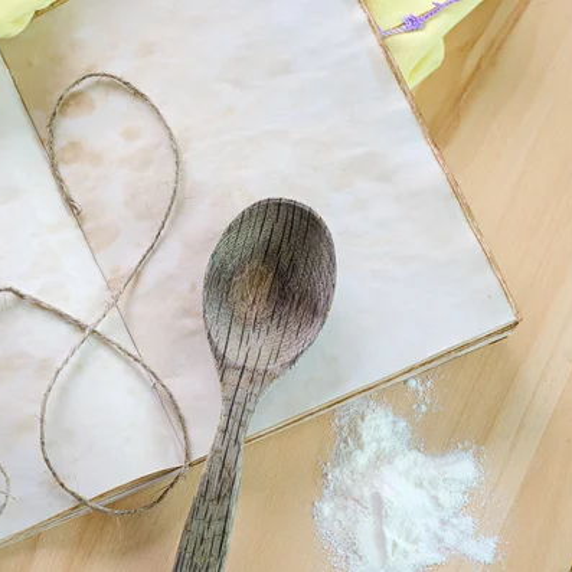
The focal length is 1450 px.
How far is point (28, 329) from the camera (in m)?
0.659
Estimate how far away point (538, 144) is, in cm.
71.6
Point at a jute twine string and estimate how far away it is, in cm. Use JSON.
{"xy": [105, 310], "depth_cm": 66.3}
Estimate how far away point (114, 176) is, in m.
0.677
